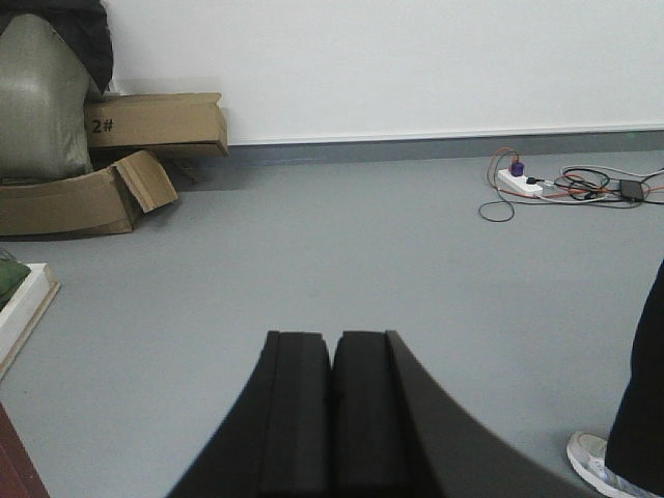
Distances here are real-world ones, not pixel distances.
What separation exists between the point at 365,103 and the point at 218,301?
1.16 m

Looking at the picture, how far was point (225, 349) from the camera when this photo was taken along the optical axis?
4.591 feet

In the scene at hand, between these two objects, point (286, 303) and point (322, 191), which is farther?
point (322, 191)

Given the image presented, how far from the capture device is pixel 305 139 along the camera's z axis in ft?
7.72

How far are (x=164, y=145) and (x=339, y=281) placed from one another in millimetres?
913

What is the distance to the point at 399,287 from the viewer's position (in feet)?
5.28

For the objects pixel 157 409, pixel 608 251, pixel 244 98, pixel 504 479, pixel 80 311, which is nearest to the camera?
pixel 504 479

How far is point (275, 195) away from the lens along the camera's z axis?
2163mm

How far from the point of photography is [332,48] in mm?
2128

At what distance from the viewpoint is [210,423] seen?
3.927ft

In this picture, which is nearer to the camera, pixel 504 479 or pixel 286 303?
pixel 504 479

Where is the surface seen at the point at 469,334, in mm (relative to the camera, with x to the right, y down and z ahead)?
(383, 288, 1425)

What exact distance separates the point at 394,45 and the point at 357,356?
7.165 feet

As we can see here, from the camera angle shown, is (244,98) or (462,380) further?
(244,98)

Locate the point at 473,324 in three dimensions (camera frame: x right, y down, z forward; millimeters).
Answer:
(404, 266, 1462)

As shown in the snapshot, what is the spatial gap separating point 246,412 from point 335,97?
224.4cm

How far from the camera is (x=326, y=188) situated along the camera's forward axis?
2.21m

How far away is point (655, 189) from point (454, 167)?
2.646 feet

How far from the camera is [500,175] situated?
2216 mm

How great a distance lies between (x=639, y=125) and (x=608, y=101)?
21.4 centimetres

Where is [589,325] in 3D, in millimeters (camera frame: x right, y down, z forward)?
(726, 266, 1452)

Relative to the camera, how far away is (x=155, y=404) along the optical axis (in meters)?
1.25

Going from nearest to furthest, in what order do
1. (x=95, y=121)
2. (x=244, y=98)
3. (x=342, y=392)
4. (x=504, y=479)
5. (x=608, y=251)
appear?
1. (x=504, y=479)
2. (x=342, y=392)
3. (x=608, y=251)
4. (x=95, y=121)
5. (x=244, y=98)
